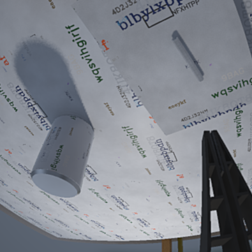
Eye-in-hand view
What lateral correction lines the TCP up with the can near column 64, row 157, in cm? 15.1 cm to the left
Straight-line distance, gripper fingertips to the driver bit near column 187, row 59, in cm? 11.1 cm
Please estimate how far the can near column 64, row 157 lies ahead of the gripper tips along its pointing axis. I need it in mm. 61 mm
